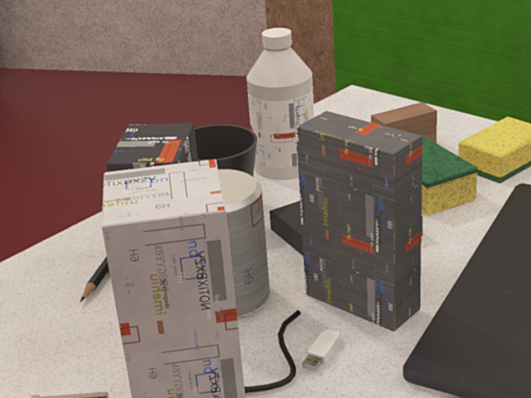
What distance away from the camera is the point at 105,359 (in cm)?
74.3

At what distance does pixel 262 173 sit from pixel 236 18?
2.94m

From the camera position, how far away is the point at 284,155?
3.238 feet

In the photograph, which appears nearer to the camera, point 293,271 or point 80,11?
point 293,271

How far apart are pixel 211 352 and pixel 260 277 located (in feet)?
0.64

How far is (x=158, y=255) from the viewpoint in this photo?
21.47 inches

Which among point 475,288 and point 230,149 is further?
point 230,149

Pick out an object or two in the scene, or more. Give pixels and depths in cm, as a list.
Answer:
- sponge [499, 149]: 95.7 cm
- box [361, 216]: 72.0 cm

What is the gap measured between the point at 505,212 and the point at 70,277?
0.42 meters

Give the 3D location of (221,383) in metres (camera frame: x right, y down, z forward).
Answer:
(-0.028, 0.119, 0.596)

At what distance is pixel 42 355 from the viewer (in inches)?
29.68

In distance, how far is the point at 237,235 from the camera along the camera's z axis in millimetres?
739

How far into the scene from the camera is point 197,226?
1.771 feet

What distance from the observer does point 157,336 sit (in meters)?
0.57

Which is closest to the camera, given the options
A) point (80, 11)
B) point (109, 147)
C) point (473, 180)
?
point (473, 180)

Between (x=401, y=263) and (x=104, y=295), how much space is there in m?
0.27

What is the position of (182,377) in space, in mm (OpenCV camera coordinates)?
(-53, 114, 589)

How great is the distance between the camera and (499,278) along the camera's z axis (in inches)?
30.93
